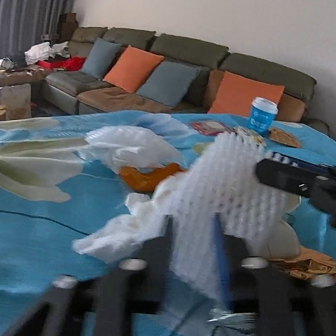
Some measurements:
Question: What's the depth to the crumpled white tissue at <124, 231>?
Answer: 16.1cm

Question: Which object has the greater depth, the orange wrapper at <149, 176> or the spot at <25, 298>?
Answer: the orange wrapper at <149, 176>

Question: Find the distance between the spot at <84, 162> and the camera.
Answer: 25.3cm

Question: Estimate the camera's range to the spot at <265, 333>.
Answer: 4.4cm

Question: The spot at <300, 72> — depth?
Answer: 126.4cm

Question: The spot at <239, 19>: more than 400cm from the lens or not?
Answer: nope

